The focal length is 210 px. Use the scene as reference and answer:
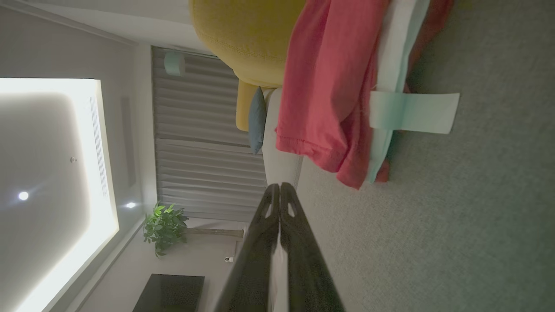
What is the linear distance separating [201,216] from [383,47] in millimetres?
4666

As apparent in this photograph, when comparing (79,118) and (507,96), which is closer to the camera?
(507,96)

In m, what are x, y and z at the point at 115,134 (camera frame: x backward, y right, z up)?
(-3.118, -2.406, 0.568)

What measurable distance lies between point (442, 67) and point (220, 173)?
163.06 inches

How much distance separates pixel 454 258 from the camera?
12.2 cm

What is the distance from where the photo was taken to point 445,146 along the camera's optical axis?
0.133 meters

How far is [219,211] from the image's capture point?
172.97 inches

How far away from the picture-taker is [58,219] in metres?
2.351

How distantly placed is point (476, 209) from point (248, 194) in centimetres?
428.1

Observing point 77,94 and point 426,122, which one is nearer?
point 426,122

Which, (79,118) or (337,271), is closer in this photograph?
(337,271)

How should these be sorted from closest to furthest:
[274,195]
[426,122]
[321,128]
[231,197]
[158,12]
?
[274,195]
[426,122]
[321,128]
[158,12]
[231,197]

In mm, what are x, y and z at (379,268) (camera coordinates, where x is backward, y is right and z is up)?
(-177, 85, -80)

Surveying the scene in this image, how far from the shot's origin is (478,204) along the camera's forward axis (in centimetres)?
11.3

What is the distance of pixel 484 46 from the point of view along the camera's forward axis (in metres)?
0.113

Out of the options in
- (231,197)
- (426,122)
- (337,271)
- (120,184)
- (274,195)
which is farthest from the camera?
(231,197)

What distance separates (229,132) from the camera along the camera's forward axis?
150.89 inches

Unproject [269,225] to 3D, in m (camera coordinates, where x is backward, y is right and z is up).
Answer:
(-0.078, -0.003, -0.019)

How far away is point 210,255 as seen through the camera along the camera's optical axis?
11.282 ft

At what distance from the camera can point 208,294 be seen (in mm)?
2790

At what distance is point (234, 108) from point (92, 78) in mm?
1917

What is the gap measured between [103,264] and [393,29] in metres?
4.095

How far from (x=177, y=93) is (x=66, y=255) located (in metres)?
2.718
